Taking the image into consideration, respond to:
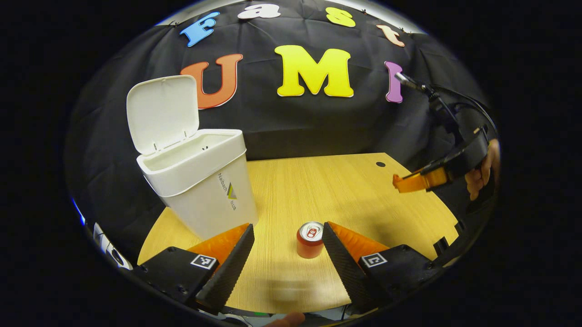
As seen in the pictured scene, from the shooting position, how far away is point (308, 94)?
524 mm

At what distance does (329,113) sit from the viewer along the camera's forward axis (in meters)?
0.573

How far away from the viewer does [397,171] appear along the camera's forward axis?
546 mm

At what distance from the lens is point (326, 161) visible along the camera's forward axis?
674 millimetres

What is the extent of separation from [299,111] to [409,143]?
0.724m

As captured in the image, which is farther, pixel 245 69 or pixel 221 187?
pixel 245 69

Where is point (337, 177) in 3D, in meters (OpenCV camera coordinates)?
(0.189, 0.049, 0.551)

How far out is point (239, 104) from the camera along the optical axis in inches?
20.59

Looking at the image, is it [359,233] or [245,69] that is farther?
[245,69]

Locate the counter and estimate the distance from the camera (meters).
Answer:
(328, 181), 0.535 meters

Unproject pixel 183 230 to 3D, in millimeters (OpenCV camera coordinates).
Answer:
(-325, 222, 315)

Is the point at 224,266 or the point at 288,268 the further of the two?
the point at 288,268

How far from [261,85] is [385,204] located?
0.670 m

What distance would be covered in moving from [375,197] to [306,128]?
41.9cm

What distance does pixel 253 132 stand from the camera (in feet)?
1.945

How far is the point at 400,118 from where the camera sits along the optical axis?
0.586 metres

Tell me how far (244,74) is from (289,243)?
26.87 inches

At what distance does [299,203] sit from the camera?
445 millimetres
